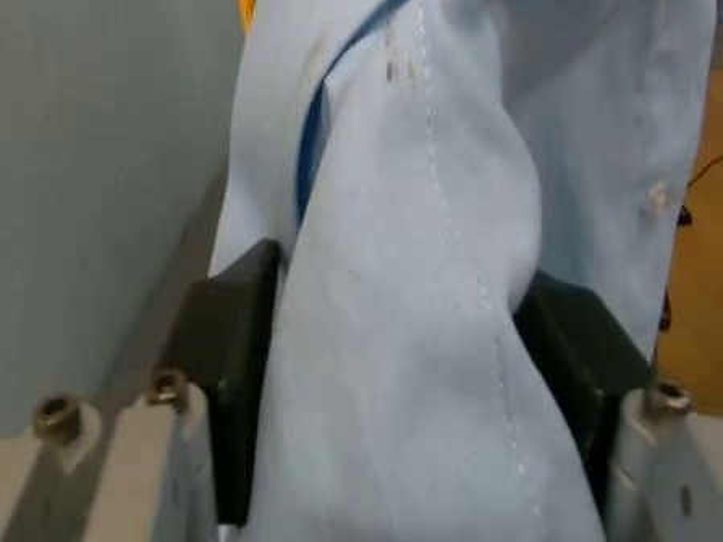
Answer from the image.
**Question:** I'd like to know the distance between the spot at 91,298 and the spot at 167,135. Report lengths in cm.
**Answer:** approx. 20.5 cm

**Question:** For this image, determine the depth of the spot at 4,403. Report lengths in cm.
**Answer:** approx. 51.4 cm

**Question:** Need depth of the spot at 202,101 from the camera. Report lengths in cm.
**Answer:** approx. 77.9 cm

